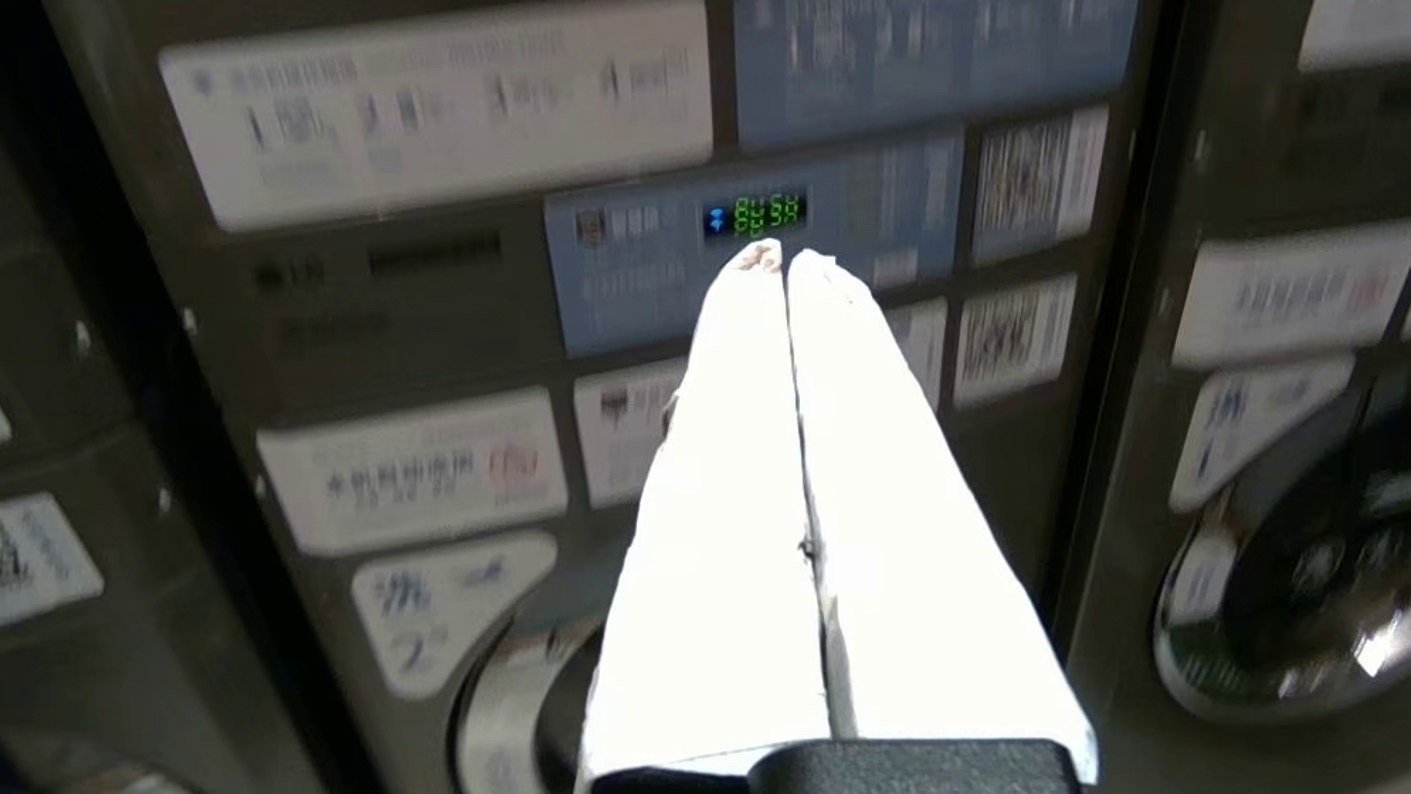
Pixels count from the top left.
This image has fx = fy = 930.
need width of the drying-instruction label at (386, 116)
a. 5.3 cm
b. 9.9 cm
b
